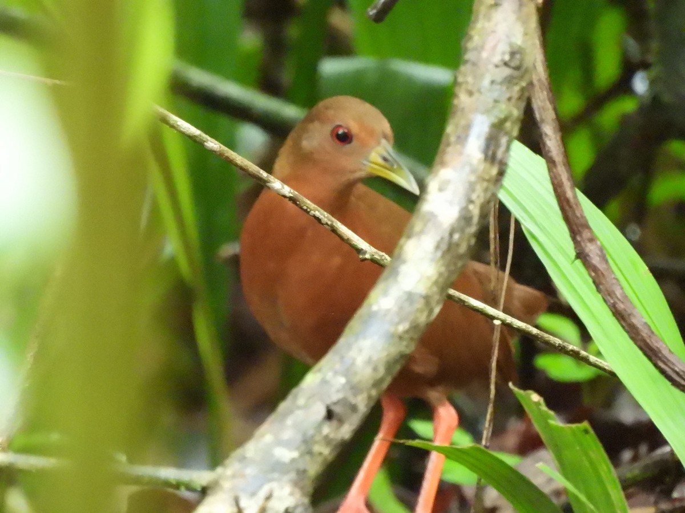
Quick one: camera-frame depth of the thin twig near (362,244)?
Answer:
38.7 centimetres.
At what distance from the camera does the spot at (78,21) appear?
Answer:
23.4 centimetres.
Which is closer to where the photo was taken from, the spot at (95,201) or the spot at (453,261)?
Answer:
The spot at (95,201).
